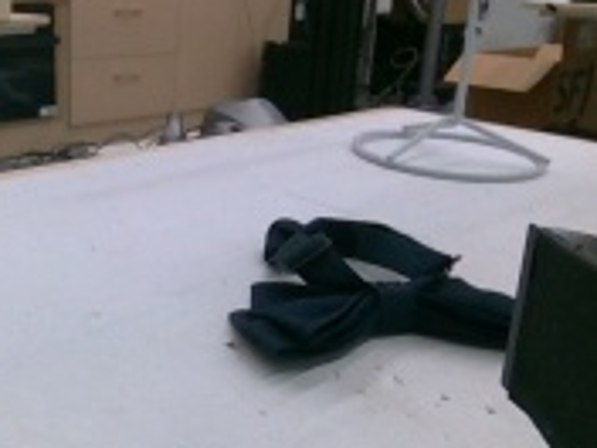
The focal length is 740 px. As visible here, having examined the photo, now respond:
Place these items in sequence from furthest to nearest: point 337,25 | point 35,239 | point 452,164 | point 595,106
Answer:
point 595,106 → point 337,25 → point 452,164 → point 35,239

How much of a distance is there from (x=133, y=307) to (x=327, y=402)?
0.094m

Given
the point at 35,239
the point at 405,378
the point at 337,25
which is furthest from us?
the point at 337,25

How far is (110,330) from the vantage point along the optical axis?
0.278 metres

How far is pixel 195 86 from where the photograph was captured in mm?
3296

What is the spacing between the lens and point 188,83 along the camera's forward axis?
10.701 feet

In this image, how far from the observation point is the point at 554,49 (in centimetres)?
232.7

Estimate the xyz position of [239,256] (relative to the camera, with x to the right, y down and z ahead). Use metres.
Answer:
(-0.030, 0.016, 0.365)

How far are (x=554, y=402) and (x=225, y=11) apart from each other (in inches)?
132.67

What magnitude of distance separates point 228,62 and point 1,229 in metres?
3.130

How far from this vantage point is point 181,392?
0.803ft

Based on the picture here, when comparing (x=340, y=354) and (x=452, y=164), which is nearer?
(x=340, y=354)

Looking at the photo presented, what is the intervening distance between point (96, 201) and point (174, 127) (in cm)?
248.1

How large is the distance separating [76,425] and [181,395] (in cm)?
3.8

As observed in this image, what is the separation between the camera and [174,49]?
316.0 centimetres

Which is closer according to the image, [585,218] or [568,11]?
[585,218]

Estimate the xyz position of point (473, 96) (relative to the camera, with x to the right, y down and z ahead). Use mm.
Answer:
(487, -369, 2301)

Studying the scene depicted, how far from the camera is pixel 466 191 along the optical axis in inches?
20.02

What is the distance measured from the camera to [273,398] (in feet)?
0.818

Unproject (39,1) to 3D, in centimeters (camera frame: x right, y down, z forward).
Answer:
(-96.8, -83.9, 263.2)

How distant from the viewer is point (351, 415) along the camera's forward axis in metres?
0.246

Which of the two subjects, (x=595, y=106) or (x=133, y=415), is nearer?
(x=133, y=415)

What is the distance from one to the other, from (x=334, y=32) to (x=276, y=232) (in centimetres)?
166.9
